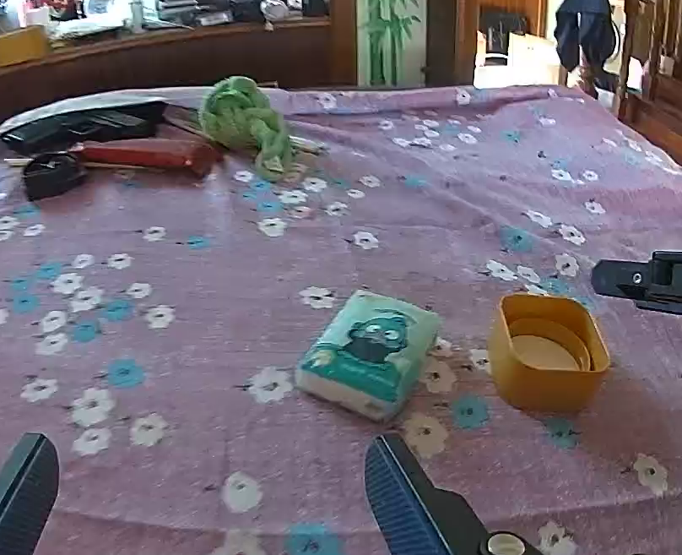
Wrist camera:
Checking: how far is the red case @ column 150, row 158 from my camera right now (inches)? Its depth is about 18.7in.
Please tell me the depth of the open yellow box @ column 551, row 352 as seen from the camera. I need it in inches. It's about 11.9in away.
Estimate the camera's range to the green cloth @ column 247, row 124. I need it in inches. Its depth is about 20.1in.
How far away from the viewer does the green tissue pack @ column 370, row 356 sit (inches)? Close to 10.4in.
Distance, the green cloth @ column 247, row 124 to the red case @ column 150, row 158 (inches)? ~4.1in
